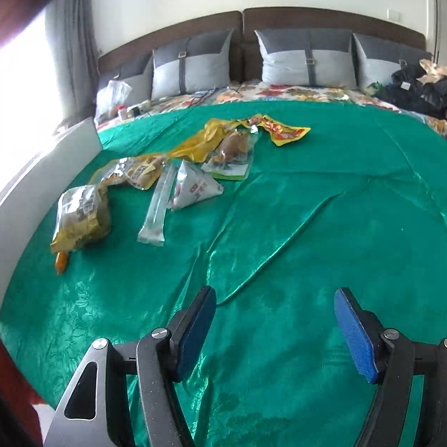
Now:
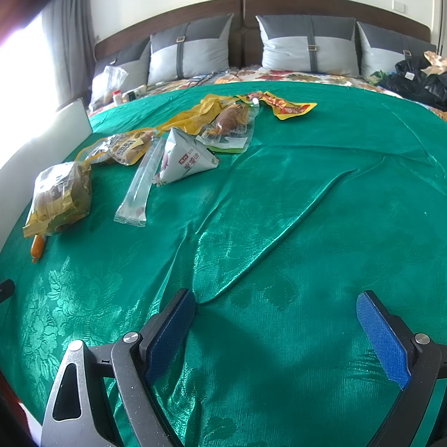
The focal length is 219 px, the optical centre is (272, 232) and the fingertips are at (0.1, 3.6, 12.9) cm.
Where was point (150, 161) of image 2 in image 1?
[164, 188]
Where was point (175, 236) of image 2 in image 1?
[190, 254]
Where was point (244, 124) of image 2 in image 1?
[244, 152]
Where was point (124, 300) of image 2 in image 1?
[149, 305]
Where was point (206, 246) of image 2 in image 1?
[216, 262]
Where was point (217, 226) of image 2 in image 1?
[224, 246]
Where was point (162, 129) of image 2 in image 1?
[172, 156]
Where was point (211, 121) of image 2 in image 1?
[215, 148]
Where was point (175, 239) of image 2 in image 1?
[190, 257]
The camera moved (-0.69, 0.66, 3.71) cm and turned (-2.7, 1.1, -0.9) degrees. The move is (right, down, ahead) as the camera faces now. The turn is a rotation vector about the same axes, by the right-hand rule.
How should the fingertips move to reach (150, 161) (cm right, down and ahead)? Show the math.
Same point in image 1: (164, 188)
Lens distortion: too large to triangulate
Depth ~ 18.7 cm
Right of the camera ~ -12.3 cm
Down from the camera ~ -7.2 cm
Offset = (right, down, depth) - fingertips = (-12.3, -7.2, 18.7) - (0.1, 3.6, 12.9) = (-12.4, -10.8, 5.8) cm
Between the fingers? no
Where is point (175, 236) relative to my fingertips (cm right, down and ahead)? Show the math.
Same point in image 1: (190, 254)
Lens distortion: too large to triangulate
Depth ~ 14.5 cm
Right of the camera ~ -6.9 cm
Down from the camera ~ 0.3 cm
Offset = (right, down, depth) - fingertips = (-6.9, 0.3, 14.5) - (0.1, 3.6, 12.9) = (-7.0, -3.3, 1.6) cm
Between the fingers? no
